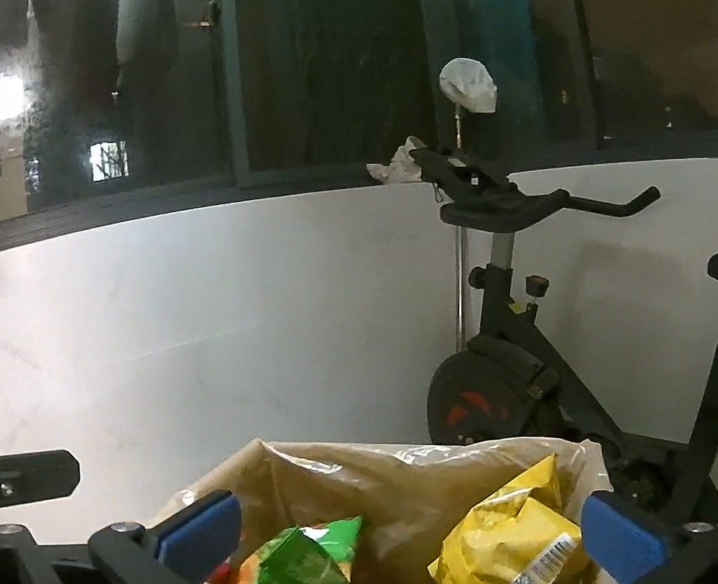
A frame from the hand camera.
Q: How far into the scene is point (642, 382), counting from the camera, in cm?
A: 127 cm
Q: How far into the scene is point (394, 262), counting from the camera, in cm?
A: 155 cm
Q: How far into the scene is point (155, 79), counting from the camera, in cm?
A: 136 cm
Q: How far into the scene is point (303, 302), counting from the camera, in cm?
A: 140 cm
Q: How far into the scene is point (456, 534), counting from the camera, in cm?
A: 31 cm
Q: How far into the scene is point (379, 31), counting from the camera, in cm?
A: 175 cm
